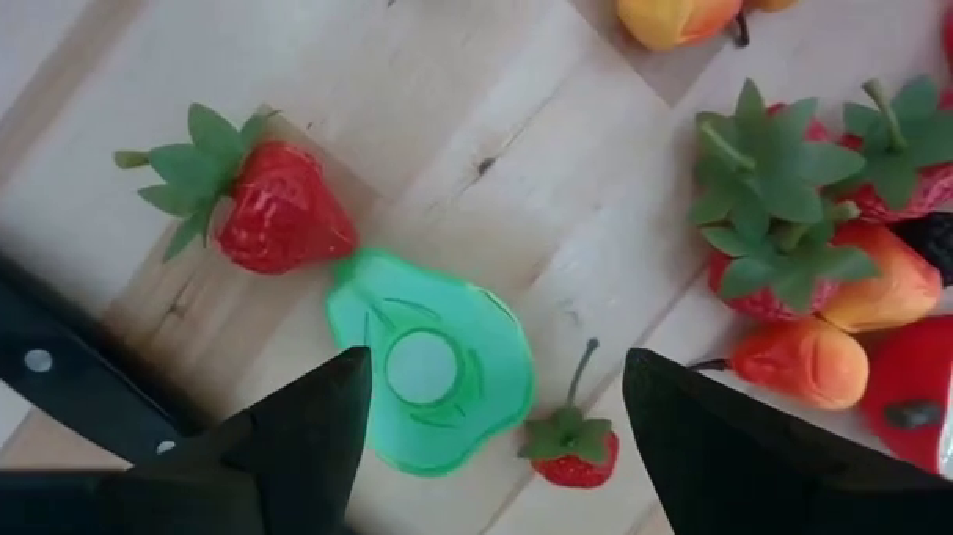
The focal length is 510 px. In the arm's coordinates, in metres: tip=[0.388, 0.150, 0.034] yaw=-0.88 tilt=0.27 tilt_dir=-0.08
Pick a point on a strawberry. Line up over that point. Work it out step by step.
Strawberry: at (898, 190)
Going straight down, the gripper lands at: (484, 348)
Offset right in the image ≈ 0.120 m
Offset up in the image ≈ 0.038 m
Image right, in the arm's axes = (cos(yaw), sin(yaw)) = (cos(-0.88), sin(-0.88)) = (0.637, -0.771)
Image up, in the arm's axes = (-sin(yaw), cos(yaw)) = (0.771, 0.637)
Move = offset right · image right + offset up · image up = 0.120 · (0.637, -0.771) + 0.038 · (0.771, 0.637) = (0.106, -0.068) m
Goal = tip + move = (0.388, 0.150) + (0.106, -0.068) = (0.494, 0.082) m
Length of the move = √(0.106² + (-0.068)²) = 0.126 m
Lined up to begin with (within 0.02 m)? 0.126 ≥ 0.02, so no
